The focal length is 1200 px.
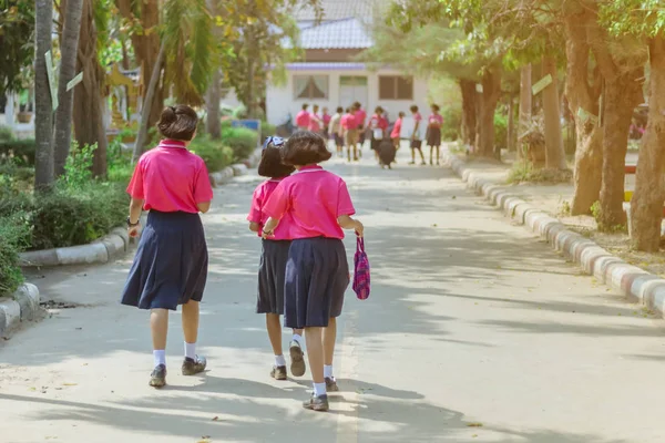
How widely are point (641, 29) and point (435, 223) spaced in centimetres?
678

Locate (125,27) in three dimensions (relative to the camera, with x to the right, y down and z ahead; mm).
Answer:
(-3645, -3430, 21219)

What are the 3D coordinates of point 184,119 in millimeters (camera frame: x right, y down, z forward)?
(-909, -630, 7395)

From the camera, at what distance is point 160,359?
282 inches

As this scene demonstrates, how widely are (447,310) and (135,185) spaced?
351 centimetres

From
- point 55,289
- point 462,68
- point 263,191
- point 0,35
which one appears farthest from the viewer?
point 462,68

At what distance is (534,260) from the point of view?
44.2 ft

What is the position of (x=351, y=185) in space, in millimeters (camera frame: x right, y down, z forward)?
(410, -761, 25438)

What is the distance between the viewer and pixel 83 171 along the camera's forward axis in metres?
15.1

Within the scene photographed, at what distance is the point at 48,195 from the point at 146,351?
16.9ft

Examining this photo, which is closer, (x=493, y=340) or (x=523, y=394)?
(x=523, y=394)

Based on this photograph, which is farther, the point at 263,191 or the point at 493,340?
the point at 493,340

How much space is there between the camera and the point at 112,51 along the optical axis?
34219 mm

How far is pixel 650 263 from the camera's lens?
1206cm

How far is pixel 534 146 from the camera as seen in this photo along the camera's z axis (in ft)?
77.4

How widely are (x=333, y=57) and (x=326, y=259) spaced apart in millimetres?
50744

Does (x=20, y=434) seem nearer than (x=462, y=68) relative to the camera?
Yes

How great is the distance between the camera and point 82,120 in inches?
687

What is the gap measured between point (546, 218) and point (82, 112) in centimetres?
680

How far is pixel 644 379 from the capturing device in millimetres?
7414

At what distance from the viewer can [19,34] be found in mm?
22219

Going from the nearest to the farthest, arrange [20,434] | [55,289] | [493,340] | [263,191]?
[20,434]
[263,191]
[493,340]
[55,289]

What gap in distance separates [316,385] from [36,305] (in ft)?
12.5
